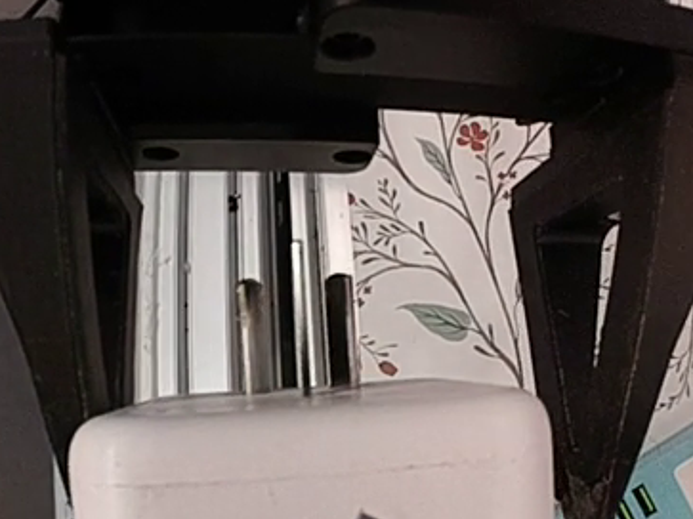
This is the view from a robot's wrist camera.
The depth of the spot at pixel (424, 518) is 6.5 centimeters.
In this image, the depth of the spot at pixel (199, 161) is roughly 13.7 centimeters.
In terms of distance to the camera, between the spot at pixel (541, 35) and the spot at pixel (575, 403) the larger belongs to the spot at pixel (575, 403).
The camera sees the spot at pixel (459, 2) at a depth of 8.3 centimeters.
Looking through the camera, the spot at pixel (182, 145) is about 12.7 centimeters away.
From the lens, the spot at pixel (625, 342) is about 9.7 centimeters away.
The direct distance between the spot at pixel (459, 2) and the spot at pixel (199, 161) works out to 7.3 centimeters.
